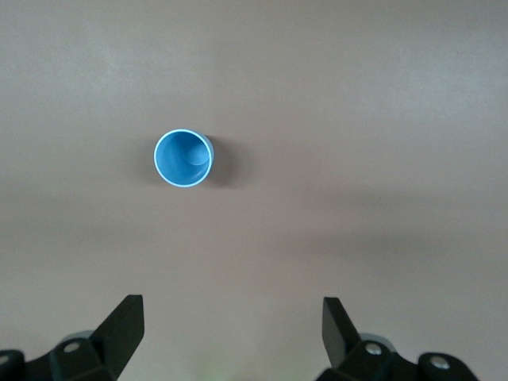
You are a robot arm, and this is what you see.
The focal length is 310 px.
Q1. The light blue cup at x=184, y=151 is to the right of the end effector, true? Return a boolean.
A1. false

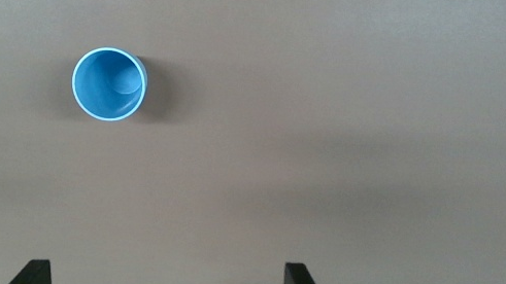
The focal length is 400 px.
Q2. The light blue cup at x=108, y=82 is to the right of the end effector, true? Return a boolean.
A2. false

